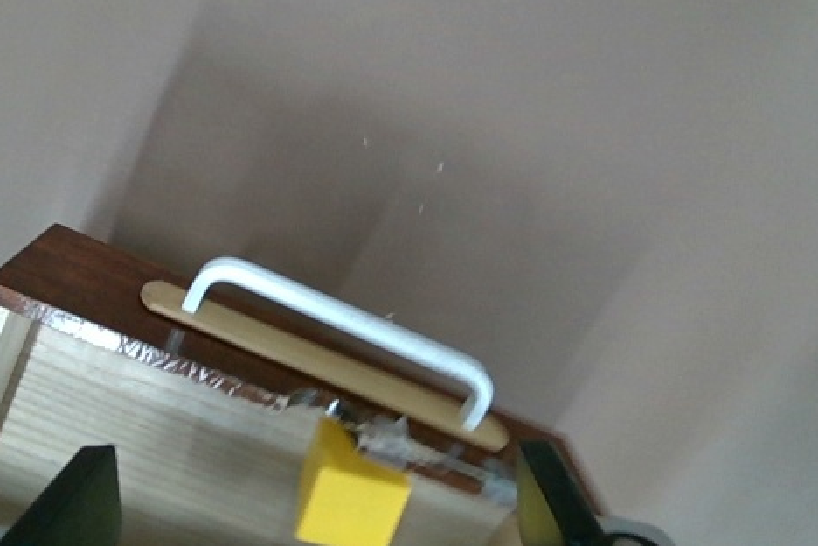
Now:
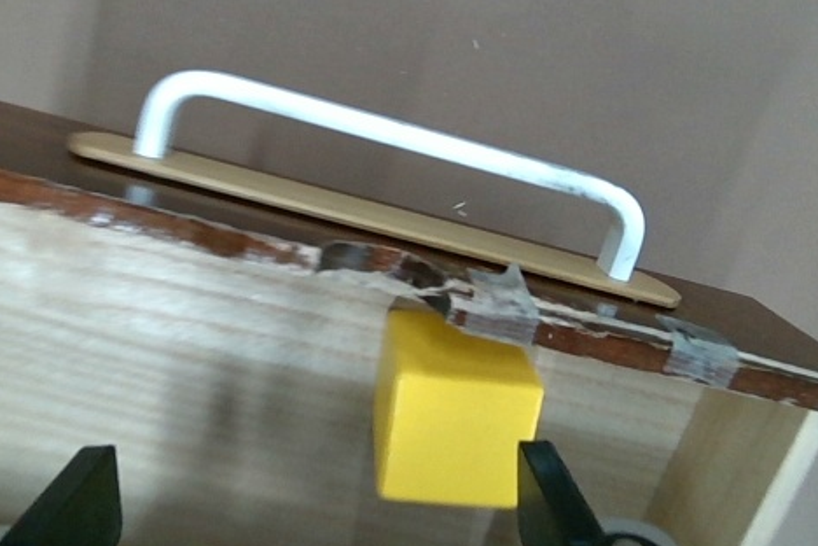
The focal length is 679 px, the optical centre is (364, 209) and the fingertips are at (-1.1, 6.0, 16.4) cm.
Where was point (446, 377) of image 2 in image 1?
[351, 474]
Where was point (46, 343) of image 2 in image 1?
[85, 396]
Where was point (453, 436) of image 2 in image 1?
[349, 509]
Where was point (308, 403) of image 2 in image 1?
[256, 461]
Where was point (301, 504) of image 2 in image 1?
[239, 526]
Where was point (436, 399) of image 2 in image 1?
[342, 486]
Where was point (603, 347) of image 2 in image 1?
[446, 477]
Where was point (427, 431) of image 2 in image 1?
[333, 503]
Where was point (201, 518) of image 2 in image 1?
[171, 527]
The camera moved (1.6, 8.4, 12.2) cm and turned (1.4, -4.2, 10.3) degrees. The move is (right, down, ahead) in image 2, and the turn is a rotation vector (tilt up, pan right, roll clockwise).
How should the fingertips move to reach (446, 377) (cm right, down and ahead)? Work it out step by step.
In image 1: (351, 474)
Lens distortion: small
With the camera's turn undone = (351, 474) rotated by (-1.4, 4.2, -10.3) degrees = (450, 488)
Disparity in y = 488 - 377 = 111 px
Pixels from centre = 488 - 209 = 279 px
Depth = (focal length · move down - pixels from centre · move ahead) / disparity = (679 · 8.4 - 279 · 12.2) / 111 = (5703.6 - 3403.8) / 111 = 2299.8 / 111 = 20.7 cm
Right of the camera = (x - centre x) · depth / focal length = (446 - 364) · 20.7 / 679 = 2.5 cm
Down from the camera = (y - centre y) · depth / focal length = (377 - 209) · 20.7 / 679 = 5.1 cm
From the fingertips = (right, down, depth) - fingertips = (2.5, 5.1, 20.7) - (-1.1, 6.0, 16.4) = (3.6, -0.9, 4.3) cm
Is that point where the fingertips would close? no
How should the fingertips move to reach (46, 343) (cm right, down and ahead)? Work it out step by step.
In image 1: (85, 396)
Lens distortion: small
With the camera's turn undone = (85, 396) rotated by (-1.4, 4.2, -10.3) degrees = (178, 451)
Disparity in x = 178 - 46 = 132 px
Pixels from centre = 178 - 364 = -186 px
Depth = (focal length · move right - pixels from centre · move ahead) / disparity = (679 · 1.6 - (-186) · 12.2) / 132 = (1086.4 - (-2269.2)) / 132 = 3355.6 / 132 = 25.4 cm
Right of the camera ≈ -12.1 cm
Down from the camera ≈ 5.1 cm
From the fingertips = (right, down, depth) - fingertips = (-12.1, 5.1, 25.4) - (-1.1, 6.0, 16.4) = (-11.0, -0.9, 9.0) cm
Is that point where the fingertips would close? no
